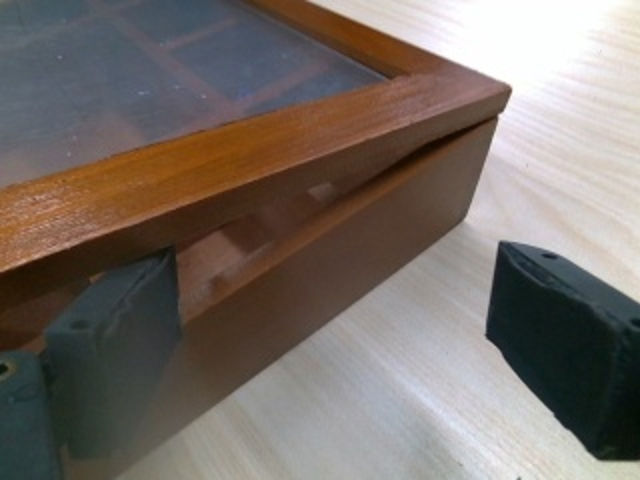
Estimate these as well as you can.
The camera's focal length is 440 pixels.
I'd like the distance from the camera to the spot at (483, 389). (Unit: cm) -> 14.4
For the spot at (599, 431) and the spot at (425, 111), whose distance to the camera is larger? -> spot at (425, 111)
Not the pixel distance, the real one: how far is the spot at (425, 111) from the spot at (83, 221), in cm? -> 10.0
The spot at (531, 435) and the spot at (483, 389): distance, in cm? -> 1.8
